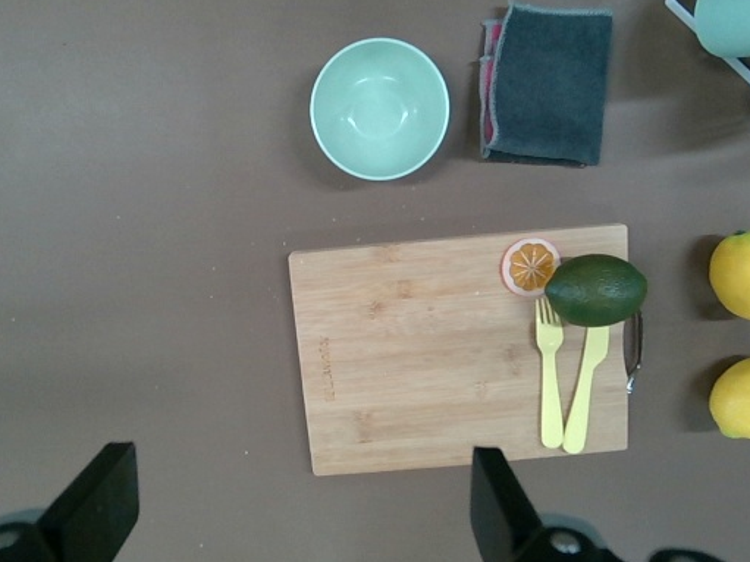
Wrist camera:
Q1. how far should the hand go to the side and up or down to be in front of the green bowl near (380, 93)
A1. Move the gripper 4.6 cm right and 16.5 cm up.

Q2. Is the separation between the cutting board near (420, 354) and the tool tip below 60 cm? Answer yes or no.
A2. Yes.

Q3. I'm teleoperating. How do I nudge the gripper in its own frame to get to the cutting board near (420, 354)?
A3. In gripper coordinates, the offset from the fingertips to the cutting board near (420, 354) is 8.8 cm right, 8.8 cm down and 39.8 cm forward.

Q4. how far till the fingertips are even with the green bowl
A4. 38.2 cm more.

